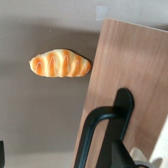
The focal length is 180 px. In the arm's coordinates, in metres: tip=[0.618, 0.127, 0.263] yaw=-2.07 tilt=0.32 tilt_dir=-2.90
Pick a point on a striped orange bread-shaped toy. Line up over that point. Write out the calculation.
Striped orange bread-shaped toy: at (60, 63)
Spot straight below the gripper: (38, 56)
Error right in the image ≈ 0.045 m
Error up in the image ≈ -0.013 m
Image right, in the arm's axes = (cos(yaw), sin(yaw)) = (cos(-2.07), sin(-2.07)) = (-0.479, -0.878)
Image up, in the arm's axes = (-sin(yaw), cos(yaw)) = (0.878, -0.479)
Move = error right × image right + error up × image up = 0.045 × (-0.479, -0.878) + (-0.013) × (0.878, -0.479) = (-0.033, -0.033) m
Goal = tip + move = (0.618, 0.127) + (-0.033, -0.033) = (0.585, 0.094) m
Distance to move = √((-0.033)² + (-0.033)²) = 0.047 m
Lined up before the move (within 0.02 m)? 0.047 ≥ 0.02, so no
